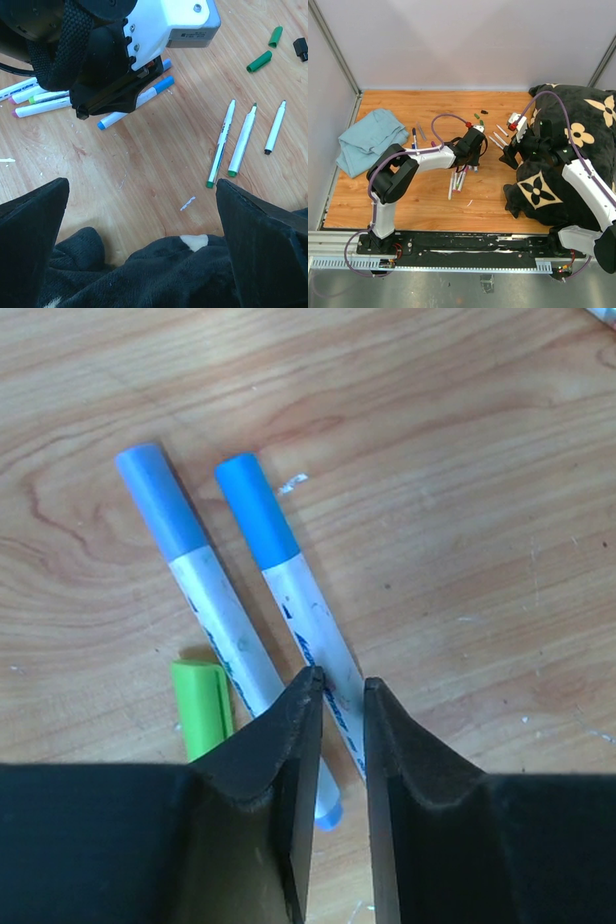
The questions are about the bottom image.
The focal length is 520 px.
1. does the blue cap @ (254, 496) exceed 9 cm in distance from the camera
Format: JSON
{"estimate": true}
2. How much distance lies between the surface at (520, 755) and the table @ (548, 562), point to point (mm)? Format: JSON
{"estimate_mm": 64}
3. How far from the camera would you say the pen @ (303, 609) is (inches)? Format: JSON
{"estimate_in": 5.8}
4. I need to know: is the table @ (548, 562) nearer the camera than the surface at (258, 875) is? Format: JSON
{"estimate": false}
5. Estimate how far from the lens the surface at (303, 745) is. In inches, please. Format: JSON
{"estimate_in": 3.7}
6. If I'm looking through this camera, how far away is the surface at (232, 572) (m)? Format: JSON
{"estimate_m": 0.152}
